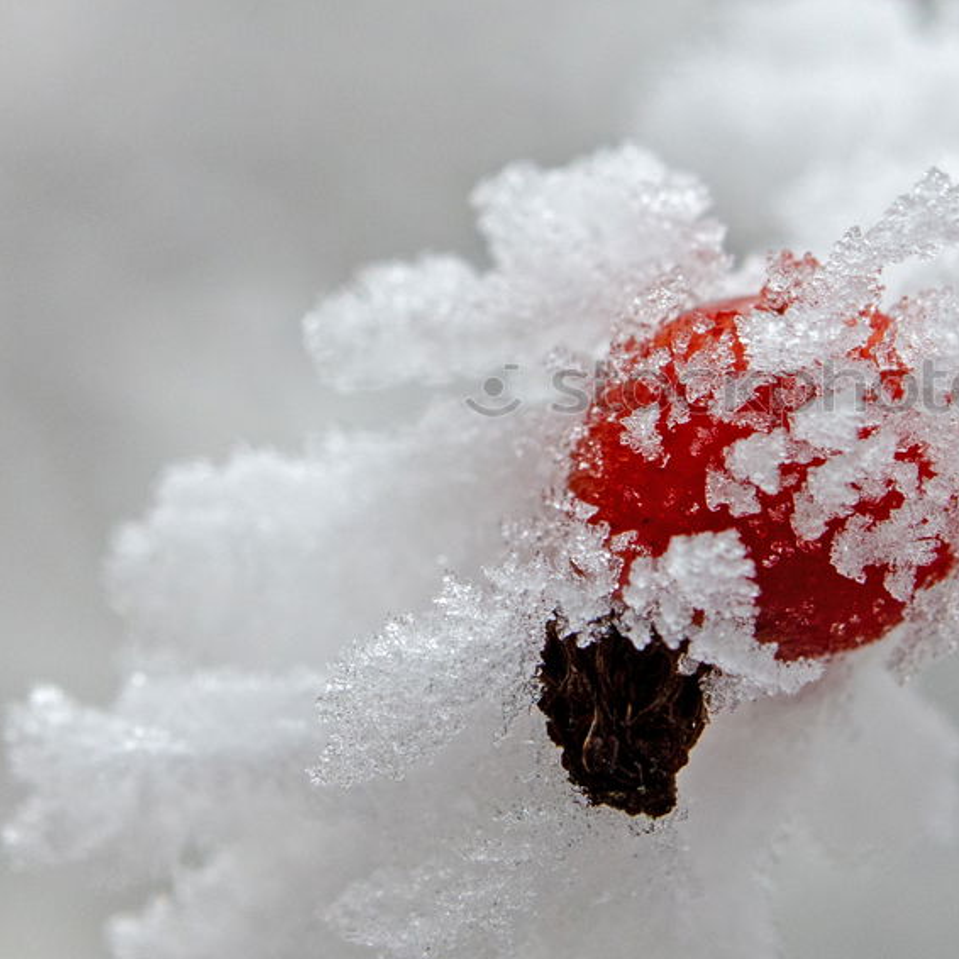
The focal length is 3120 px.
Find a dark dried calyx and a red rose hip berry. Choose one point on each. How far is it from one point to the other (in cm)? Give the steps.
Dark dried calyx: at (620, 717), depth ≈ 10.1 cm
Red rose hip berry: at (715, 487), depth ≈ 9.9 cm
Gap in the image plane ≈ 0.8 cm
Depth gap = 10.1 − 9.9 = 0.2 cm
Distance = √(gap in the image plane² + depth gap²) = √(0.8² + 0.2²) = 0.8 cm
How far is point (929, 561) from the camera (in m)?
0.101
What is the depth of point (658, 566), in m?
0.100
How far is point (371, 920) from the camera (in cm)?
10.2
